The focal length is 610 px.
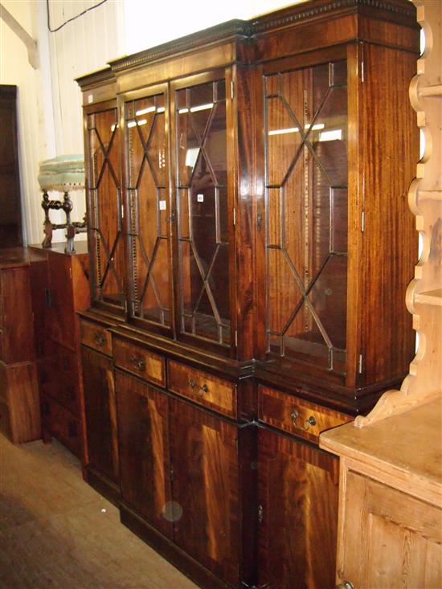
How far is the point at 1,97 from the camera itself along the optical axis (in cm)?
509

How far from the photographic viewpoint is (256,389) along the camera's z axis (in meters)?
2.09

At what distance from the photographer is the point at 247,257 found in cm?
205

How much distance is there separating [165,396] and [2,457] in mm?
1725

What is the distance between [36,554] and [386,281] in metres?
1.97

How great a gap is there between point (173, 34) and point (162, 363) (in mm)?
1756

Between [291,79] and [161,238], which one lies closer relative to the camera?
[291,79]

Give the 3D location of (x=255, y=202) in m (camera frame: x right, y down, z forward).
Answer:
(0.11, -0.31, 2.02)

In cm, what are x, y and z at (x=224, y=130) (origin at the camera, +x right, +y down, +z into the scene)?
(1, -56, 207)

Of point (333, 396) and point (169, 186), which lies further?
point (169, 186)

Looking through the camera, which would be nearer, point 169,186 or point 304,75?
point 304,75

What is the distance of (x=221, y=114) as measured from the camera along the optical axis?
6.79 feet

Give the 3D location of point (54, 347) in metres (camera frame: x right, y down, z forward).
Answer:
(-0.98, 0.31, 3.57)

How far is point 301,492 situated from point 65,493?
5.61 ft

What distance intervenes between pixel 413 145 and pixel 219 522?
1.47 meters

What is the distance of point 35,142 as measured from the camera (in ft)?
16.1

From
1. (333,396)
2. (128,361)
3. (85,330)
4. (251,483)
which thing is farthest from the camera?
(85,330)

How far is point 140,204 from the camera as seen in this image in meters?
2.59

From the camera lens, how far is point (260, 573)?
2188mm

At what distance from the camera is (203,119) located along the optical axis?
2150mm

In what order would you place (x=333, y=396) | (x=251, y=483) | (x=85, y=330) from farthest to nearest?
1. (x=85, y=330)
2. (x=251, y=483)
3. (x=333, y=396)

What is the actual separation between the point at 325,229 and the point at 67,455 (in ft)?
7.87

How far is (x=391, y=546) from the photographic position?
56.8 inches
